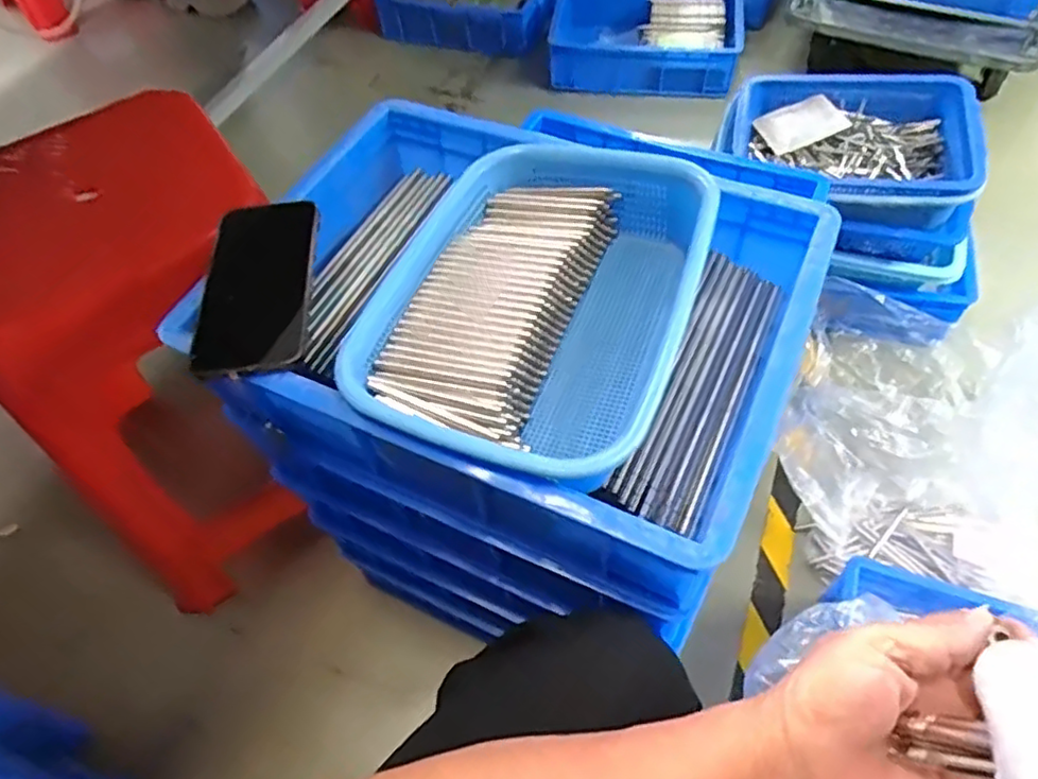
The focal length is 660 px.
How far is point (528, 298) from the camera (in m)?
0.449
